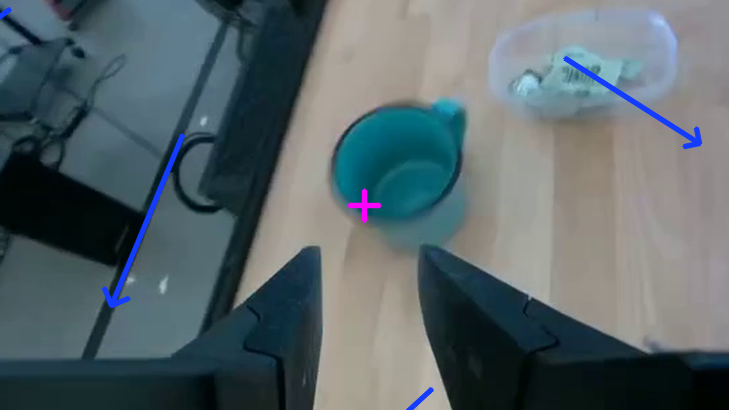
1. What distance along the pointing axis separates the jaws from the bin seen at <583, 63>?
About 12.8 inches
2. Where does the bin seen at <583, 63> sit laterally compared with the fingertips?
9.0 inches right
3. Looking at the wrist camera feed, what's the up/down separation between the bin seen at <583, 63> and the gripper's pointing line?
0.8 inches up
